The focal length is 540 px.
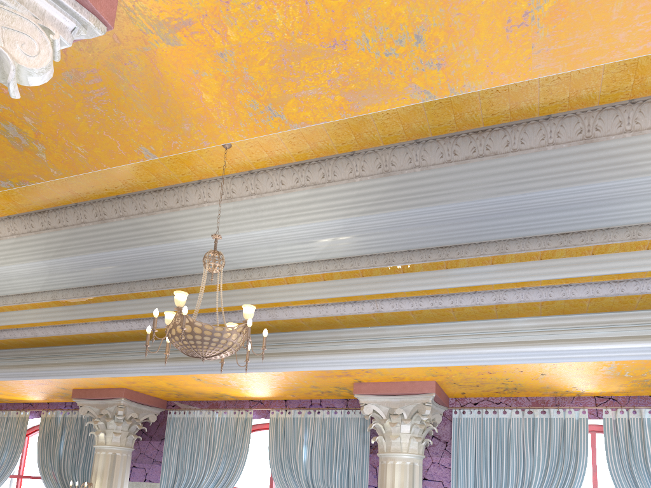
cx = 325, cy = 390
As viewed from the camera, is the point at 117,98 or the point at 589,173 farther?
the point at 589,173

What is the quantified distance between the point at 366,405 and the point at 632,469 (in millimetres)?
3269

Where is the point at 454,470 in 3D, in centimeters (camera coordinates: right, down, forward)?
(173, 108, 730)

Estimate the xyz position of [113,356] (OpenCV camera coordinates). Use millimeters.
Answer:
(-3034, -480, 7791)

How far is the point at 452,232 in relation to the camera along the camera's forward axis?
528cm

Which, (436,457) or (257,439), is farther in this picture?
(257,439)

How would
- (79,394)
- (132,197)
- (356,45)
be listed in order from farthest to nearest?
(79,394) → (132,197) → (356,45)

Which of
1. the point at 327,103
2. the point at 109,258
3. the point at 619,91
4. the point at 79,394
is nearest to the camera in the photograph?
the point at 327,103

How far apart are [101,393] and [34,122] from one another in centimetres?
671

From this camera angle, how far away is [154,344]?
7.70 metres

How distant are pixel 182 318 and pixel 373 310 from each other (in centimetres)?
234

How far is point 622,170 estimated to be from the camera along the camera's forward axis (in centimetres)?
443

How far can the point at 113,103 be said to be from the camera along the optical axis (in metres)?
2.17

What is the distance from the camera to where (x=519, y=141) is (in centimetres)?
459

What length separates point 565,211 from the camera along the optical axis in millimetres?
4878

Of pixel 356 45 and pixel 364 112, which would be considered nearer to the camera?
pixel 356 45

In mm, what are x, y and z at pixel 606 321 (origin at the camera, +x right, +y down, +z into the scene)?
(2898, -706, 5608)

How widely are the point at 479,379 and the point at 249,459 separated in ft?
14.1

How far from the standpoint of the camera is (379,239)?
5.54 meters

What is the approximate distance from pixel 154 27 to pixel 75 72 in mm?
423

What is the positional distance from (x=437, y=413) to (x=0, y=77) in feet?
21.1

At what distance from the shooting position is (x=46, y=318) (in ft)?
24.4

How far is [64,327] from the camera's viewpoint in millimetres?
7540
